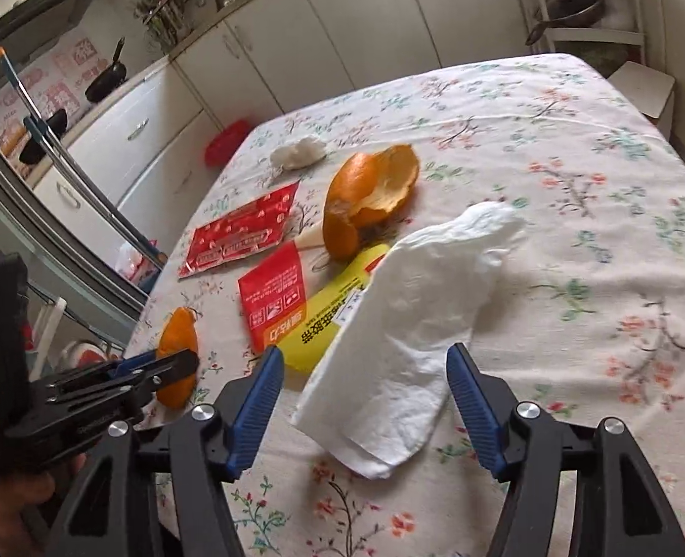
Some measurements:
camera to the white tissue near (405, 339) distance pls
Answer in mm.
Estimated at 132 mm.

Tell me how far into the scene the spot at (206, 154) sits, measured from the camera. Answer in mm.
Roughly 1296 mm.

Relative to the camera, is the spot at (459, 193) farther off than the spot at (506, 461)? (yes/no)
yes

Who's farther from the camera here, the spot at (138, 216) or the spot at (399, 148)?
That's the spot at (138, 216).

how far away is the white tissue near (405, 339) from the spot at (98, 304)
Answer in mm.
I'd say 666 mm.

